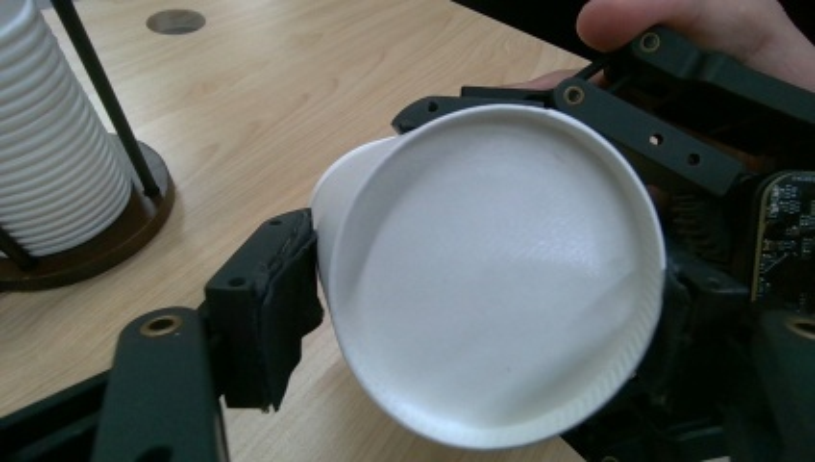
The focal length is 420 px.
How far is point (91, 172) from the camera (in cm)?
19.4
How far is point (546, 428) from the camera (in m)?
0.07
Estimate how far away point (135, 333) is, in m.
0.07
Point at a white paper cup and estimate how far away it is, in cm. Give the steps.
Position in the image: (487, 226)
Endpoints: (335, 323), (658, 229)
Size in pixels = √((658 − 335)² + (323 − 229)²) = 336 px
Real size ≈ 6.4 cm
Distance from the camera = focal length × real size / size in pixels = 420 × 6.4 / 336 = 8.0 cm
